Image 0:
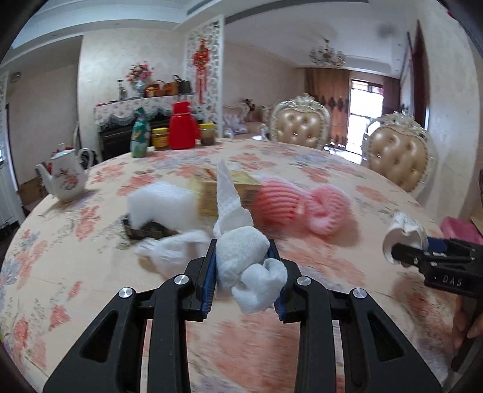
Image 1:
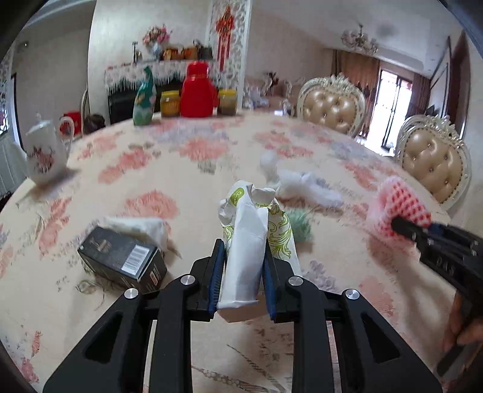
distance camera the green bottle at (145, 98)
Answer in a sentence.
I'd say 534 millimeters.

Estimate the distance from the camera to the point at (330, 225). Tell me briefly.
Depth: 241 millimeters.

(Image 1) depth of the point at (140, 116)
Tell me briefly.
Somewhere near 558 millimeters.

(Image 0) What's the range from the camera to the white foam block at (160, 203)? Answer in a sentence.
I'd estimate 225 millimeters.

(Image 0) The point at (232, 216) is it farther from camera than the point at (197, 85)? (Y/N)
N.

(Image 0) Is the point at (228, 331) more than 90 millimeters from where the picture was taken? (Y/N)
Y.

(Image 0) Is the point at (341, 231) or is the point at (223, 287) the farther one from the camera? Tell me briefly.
The point at (341, 231).

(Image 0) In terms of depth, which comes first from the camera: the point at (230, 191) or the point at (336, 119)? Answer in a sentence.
The point at (230, 191) is nearer.

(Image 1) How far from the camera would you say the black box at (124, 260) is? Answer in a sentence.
It's roughly 125 millimeters from the lens.

